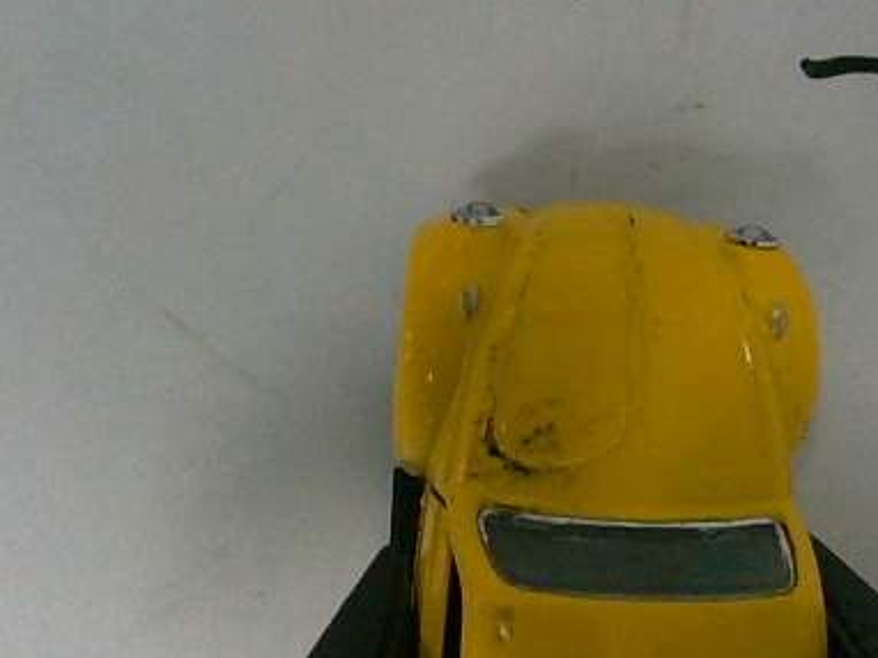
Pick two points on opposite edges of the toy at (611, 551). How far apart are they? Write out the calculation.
Real size ≈ 3.6 cm
Edge pixels: (418, 553), (811, 549)
Size in pixels = √((811 - 418)² + (553 - 549)²) = 393 px
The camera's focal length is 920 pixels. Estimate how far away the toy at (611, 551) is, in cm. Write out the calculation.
Distance from the camera = focal length · real size / size in pixels = 920 · 3.6 / 393 = 8.4 cm
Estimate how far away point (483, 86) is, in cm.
11.4
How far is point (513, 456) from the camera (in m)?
0.084
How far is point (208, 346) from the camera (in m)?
0.108
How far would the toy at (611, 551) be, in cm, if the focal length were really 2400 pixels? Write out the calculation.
Distance from the camera = focal length · real size / size in pixels = 2400 · 3.6 / 393 = 22.0 cm
